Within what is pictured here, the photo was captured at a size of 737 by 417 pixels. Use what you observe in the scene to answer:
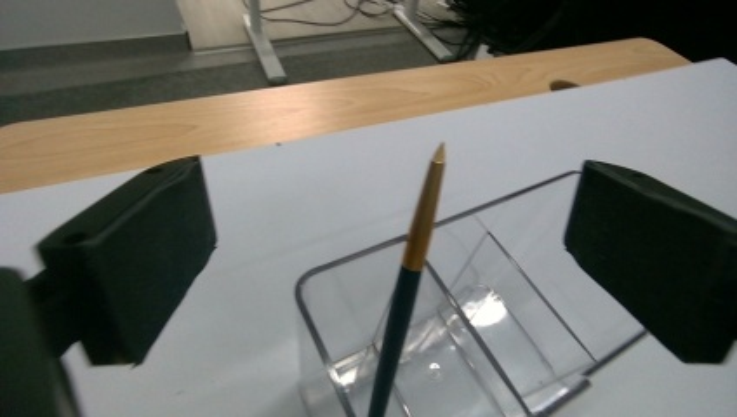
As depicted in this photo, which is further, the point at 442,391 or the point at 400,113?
the point at 400,113

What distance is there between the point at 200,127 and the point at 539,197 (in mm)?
277

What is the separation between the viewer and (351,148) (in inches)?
11.69

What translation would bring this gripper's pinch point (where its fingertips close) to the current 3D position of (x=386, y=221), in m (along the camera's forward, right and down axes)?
(0.148, 0.008, 0.013)

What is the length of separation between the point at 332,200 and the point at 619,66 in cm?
46.1

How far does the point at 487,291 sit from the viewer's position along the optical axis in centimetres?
17.2

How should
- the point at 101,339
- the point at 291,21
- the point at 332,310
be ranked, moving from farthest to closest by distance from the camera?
the point at 291,21 → the point at 332,310 → the point at 101,339

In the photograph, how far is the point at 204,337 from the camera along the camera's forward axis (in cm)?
19.0

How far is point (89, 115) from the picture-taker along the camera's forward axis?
308 millimetres

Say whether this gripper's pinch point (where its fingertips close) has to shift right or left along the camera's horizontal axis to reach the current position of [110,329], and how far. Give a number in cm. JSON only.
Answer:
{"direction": "left", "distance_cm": 4.6}

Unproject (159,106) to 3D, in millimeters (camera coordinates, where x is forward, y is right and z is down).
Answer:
(327, -183, -89)

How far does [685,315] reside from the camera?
0.217ft

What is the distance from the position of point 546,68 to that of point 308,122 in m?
0.31

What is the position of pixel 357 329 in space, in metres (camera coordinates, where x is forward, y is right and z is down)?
(0.168, -0.005, 0.054)

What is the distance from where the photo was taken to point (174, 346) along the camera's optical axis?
18.6cm

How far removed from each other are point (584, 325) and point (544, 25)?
153.2 centimetres

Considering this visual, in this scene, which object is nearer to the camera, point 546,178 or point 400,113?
point 546,178

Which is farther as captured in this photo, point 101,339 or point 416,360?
point 416,360

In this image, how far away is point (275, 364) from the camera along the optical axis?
18.8 centimetres

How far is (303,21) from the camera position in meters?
1.80

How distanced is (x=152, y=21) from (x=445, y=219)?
168.0cm

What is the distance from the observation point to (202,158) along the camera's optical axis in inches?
10.50

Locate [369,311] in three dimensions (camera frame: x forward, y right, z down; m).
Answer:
(0.157, 0.000, 0.043)

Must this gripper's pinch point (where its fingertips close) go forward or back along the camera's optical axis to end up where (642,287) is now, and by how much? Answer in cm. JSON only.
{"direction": "back", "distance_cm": 3.3}

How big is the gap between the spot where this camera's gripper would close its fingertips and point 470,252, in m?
0.07

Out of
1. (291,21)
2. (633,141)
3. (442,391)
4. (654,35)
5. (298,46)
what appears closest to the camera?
(442,391)

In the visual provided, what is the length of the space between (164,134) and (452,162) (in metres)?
0.24
